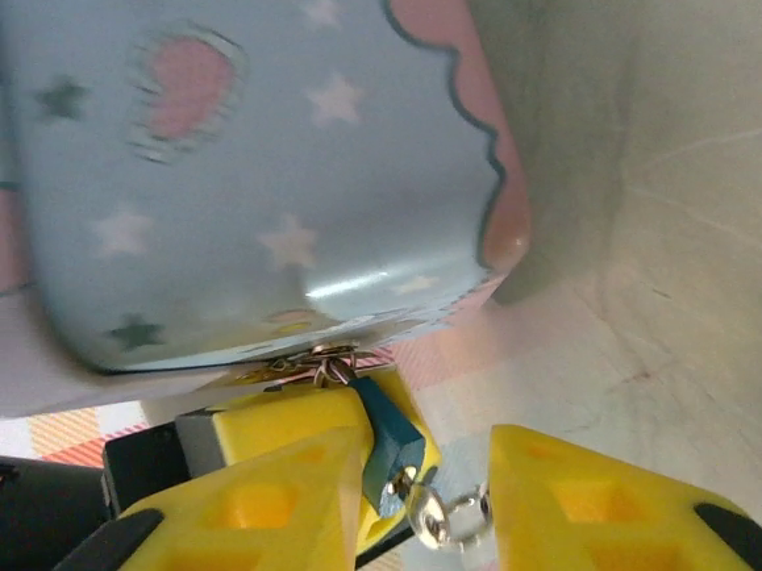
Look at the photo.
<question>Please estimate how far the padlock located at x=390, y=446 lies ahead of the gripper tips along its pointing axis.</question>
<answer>21 mm</answer>
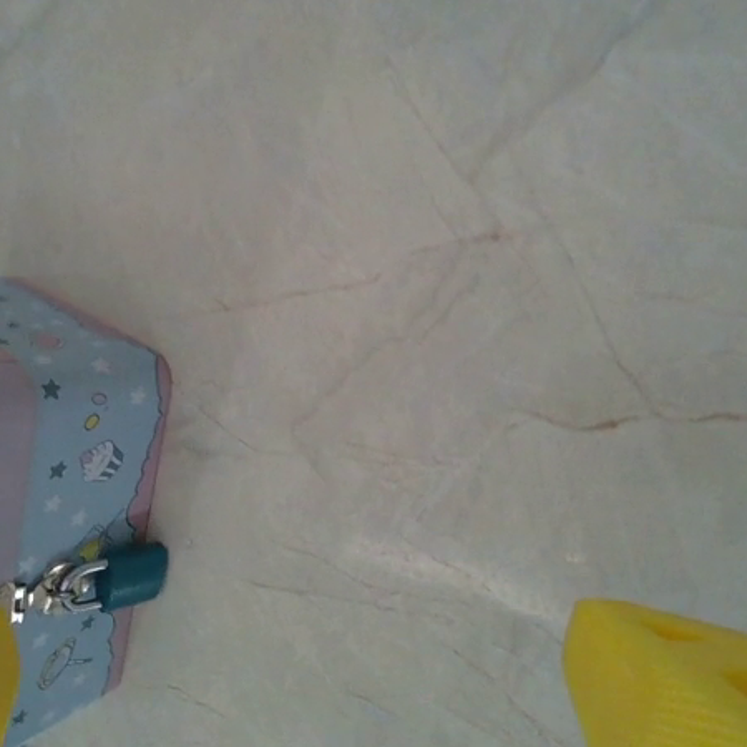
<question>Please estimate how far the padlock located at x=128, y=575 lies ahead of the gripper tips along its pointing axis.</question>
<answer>124 mm</answer>
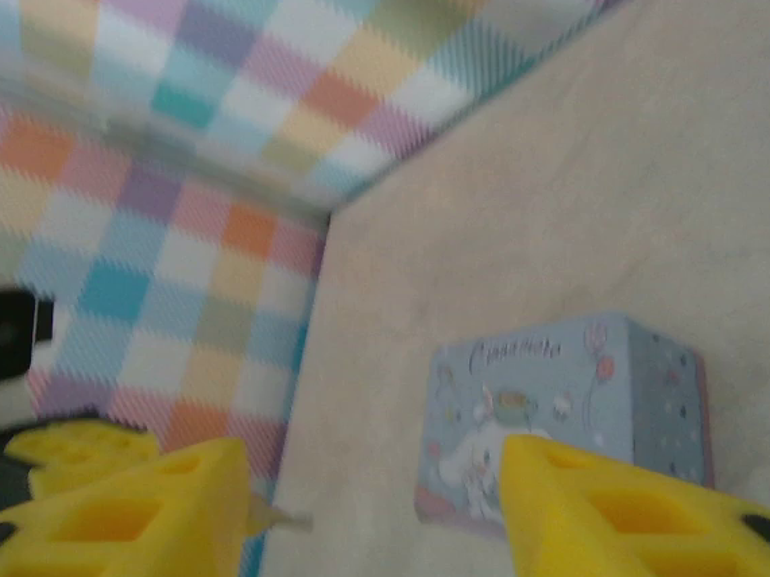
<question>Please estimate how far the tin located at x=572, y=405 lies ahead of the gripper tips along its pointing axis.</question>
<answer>163 mm</answer>
